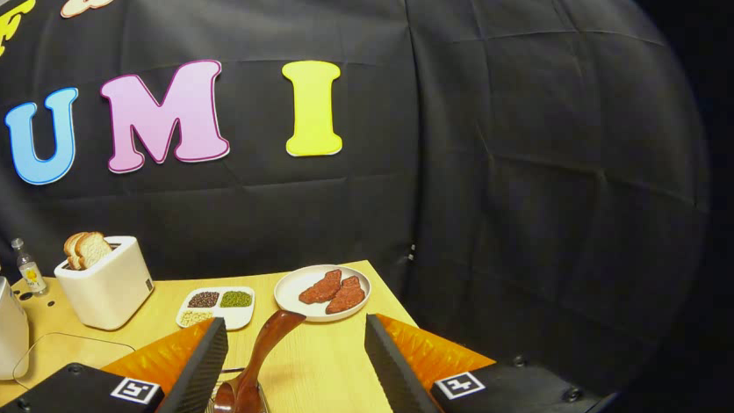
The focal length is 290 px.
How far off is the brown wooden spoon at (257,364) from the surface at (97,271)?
approximately 0.388 meters
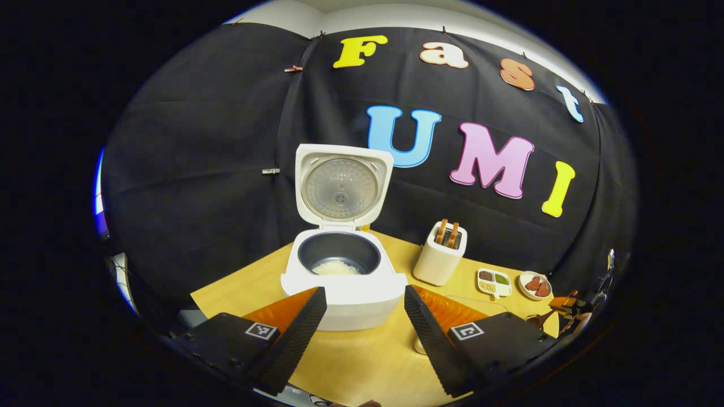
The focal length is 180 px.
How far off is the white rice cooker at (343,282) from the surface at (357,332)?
approximately 0.196 meters
